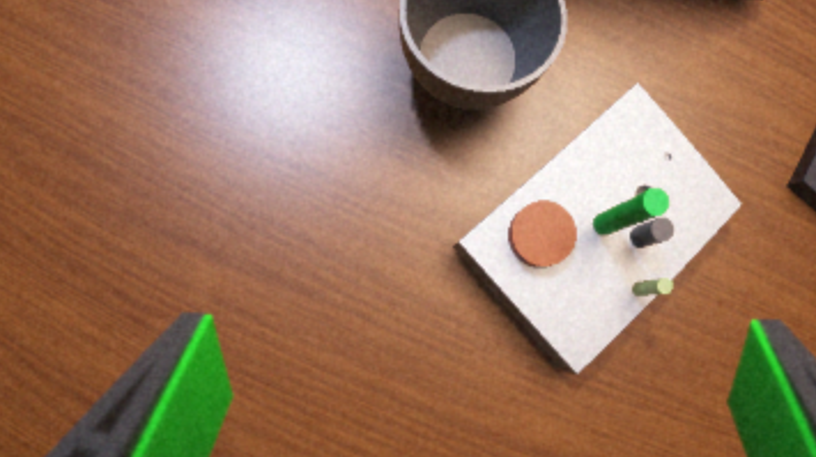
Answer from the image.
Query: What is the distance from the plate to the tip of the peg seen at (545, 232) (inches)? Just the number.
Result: 0.4
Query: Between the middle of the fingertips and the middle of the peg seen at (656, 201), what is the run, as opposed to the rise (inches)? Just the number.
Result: 4.0
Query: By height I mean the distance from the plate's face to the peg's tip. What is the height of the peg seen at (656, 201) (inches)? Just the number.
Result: 2.5
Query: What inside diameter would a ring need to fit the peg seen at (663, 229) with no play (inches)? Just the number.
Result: 0.4
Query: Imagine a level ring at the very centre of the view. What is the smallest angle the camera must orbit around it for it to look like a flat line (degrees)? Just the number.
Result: 82
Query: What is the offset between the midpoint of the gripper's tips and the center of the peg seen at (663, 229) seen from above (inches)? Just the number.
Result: 4.5
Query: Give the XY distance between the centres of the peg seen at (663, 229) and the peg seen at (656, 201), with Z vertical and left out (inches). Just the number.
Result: 0.7
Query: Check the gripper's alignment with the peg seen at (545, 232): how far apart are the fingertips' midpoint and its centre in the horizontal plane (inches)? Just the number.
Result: 2.8
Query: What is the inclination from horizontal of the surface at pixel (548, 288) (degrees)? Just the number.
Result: 0
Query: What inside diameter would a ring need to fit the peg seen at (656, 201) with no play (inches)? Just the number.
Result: 0.4
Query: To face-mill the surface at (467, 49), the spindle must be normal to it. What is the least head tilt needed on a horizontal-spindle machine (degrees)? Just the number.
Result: 90
